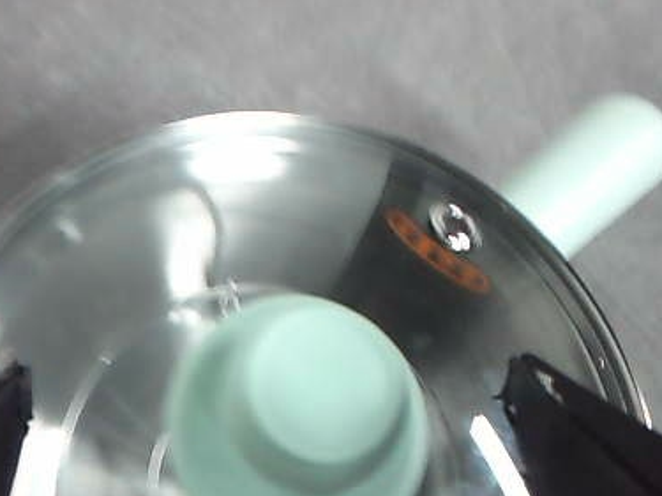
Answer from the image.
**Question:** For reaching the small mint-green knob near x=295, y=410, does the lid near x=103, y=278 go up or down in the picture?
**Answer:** down

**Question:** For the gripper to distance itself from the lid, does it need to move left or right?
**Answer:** right

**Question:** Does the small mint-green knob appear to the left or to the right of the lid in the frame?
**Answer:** right

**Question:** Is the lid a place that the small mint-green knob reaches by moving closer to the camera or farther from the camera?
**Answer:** farther

